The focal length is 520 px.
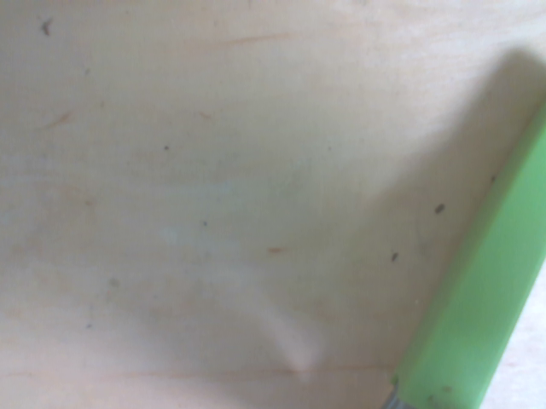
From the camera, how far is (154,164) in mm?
166

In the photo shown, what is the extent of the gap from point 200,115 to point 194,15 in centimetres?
3.3

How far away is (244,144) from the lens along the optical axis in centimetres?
16.5

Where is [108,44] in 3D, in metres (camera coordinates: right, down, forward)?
(-0.053, -0.050, 0.166)

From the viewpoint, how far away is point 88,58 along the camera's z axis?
0.167 metres

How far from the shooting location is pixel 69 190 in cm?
16.7

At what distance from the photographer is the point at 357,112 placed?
0.539 ft

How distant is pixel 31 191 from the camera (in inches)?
6.58

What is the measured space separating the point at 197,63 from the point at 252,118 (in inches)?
1.00

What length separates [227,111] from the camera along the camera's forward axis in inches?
6.52

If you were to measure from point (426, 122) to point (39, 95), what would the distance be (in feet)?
0.405

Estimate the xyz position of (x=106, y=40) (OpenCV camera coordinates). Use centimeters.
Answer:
(-5.4, -5.1, 16.7)

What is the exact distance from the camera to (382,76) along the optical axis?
165 millimetres

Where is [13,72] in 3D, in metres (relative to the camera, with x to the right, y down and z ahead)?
(-0.084, -0.041, 0.169)

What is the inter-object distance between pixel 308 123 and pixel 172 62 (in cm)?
4.8

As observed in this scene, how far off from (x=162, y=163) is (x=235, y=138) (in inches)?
0.98

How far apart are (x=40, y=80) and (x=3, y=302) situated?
0.236 feet

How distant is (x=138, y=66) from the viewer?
16.6 cm
